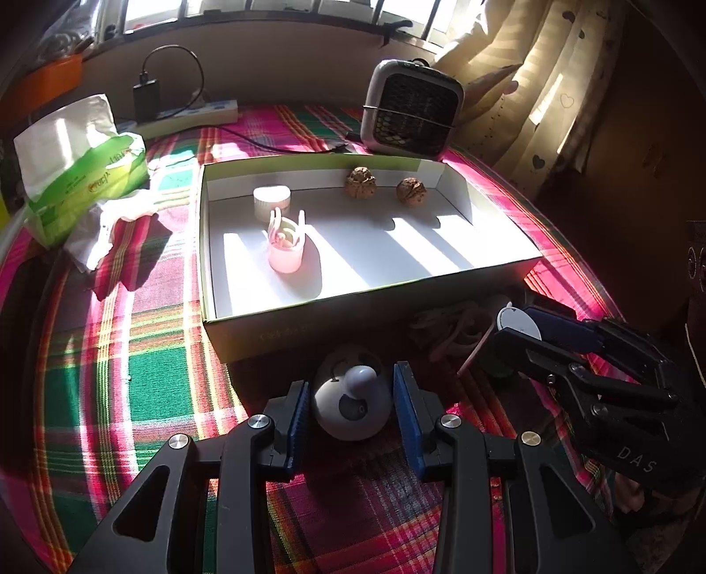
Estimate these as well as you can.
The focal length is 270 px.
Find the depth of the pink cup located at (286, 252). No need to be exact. 6 inches
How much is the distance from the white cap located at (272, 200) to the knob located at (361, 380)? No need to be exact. 5 inches
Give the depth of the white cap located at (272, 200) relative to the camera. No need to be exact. 7 inches
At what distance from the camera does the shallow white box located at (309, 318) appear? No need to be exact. 5 inches
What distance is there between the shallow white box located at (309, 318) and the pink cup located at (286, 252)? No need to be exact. 2 inches
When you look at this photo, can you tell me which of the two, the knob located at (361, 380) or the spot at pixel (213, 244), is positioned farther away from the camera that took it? The spot at pixel (213, 244)
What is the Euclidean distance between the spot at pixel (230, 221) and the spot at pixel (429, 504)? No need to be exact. 8 inches
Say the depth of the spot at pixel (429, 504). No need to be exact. 4 inches
